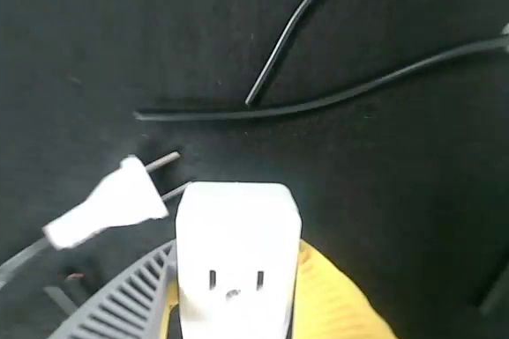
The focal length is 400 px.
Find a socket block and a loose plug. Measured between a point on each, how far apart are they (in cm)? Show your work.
Socket block: pixel (235, 230), depth ≈ 9.9 cm
Loose plug: pixel (116, 204), depth ≈ 14.3 cm
Gap across the image ≈ 4.1 cm
Depth gap = 14.3 − 9.9 = 4.4 cm
Straight-line distance = √(gap across the image² + depth gap²) = √(4.1² + 4.4²) = 6.0 cm
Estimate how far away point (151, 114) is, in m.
0.15
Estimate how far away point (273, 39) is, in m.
0.14
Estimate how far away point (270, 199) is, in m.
0.11
